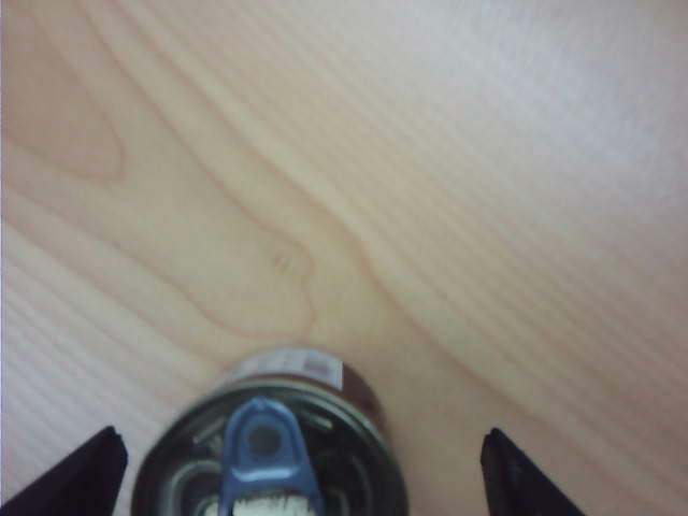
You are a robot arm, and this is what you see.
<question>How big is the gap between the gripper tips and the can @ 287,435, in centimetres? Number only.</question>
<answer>0.4</answer>
